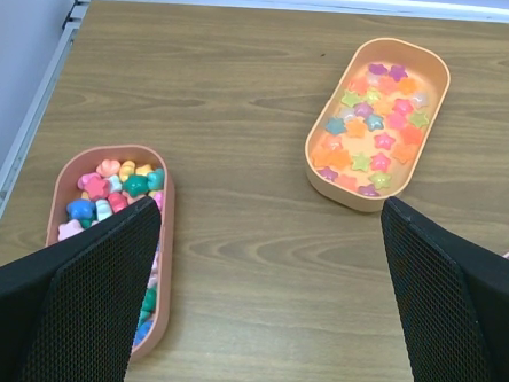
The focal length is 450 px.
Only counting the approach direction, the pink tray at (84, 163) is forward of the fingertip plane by 18.3 cm.
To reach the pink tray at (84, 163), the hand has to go left.
